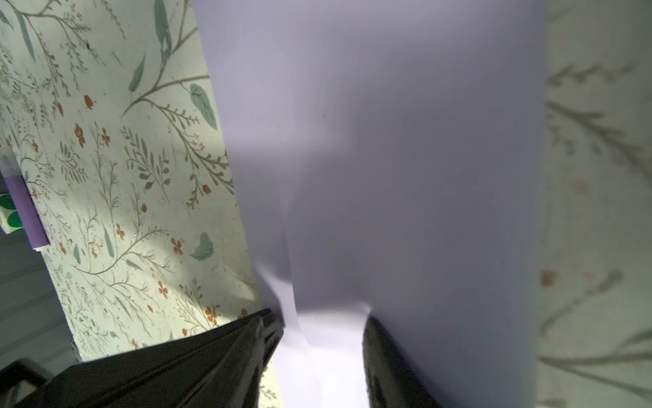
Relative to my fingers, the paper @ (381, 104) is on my right.
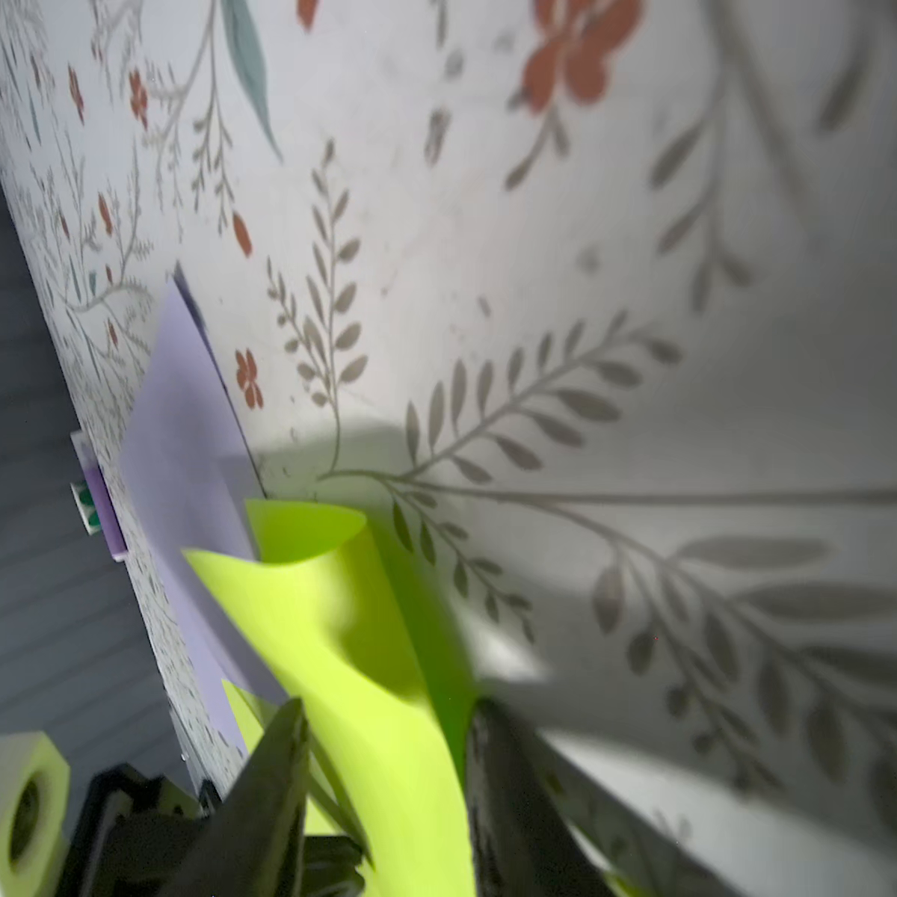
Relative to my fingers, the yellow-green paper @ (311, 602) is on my left.
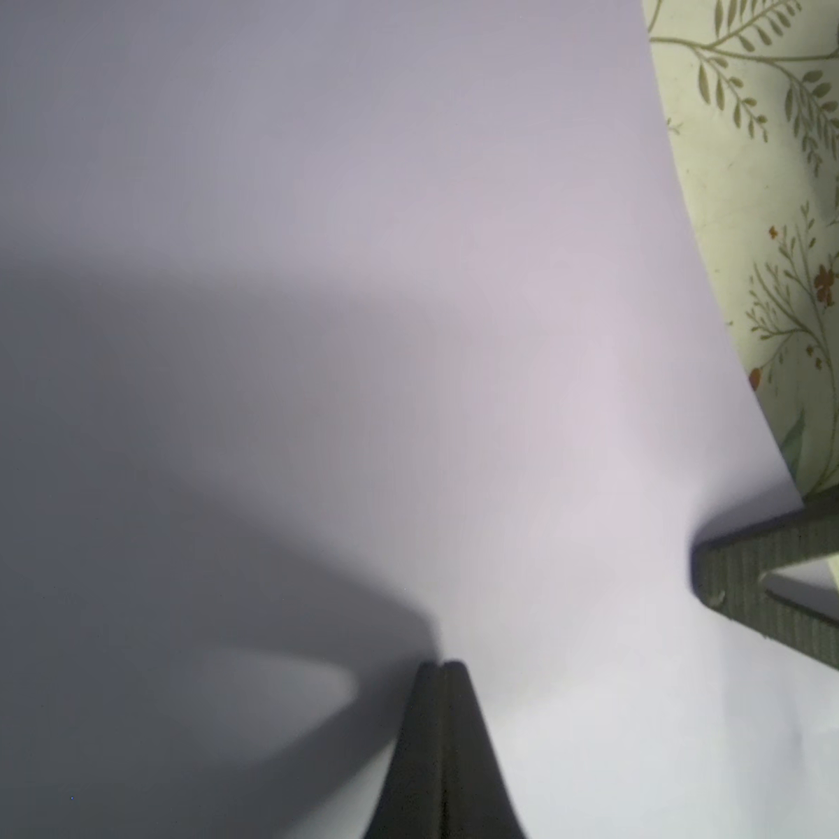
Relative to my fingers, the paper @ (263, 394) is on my left.
